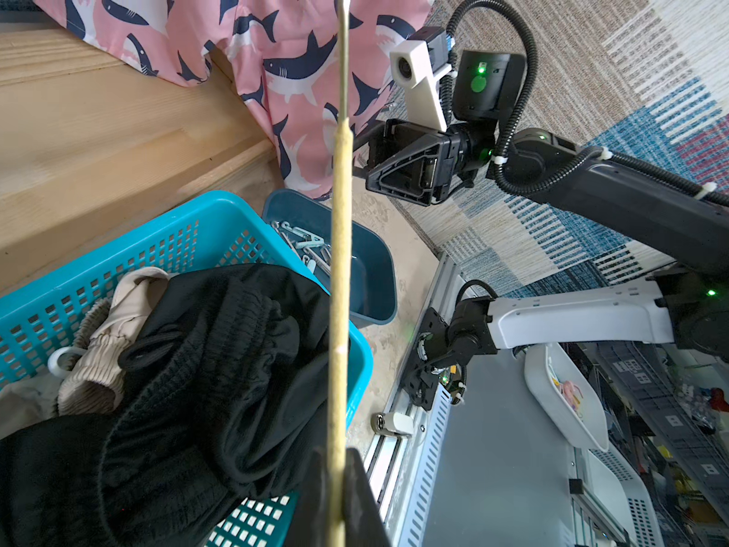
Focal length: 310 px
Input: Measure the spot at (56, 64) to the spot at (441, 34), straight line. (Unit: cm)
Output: about 43.1 centimeters
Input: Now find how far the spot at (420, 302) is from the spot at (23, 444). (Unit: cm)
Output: about 55.6 centimeters
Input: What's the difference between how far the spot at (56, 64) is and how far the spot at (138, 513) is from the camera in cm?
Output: about 14.0 centimeters
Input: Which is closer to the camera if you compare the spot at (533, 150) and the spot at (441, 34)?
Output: the spot at (441, 34)
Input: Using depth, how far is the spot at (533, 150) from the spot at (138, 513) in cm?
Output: about 42.9 centimeters
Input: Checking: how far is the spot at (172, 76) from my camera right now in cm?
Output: about 40.4 centimeters
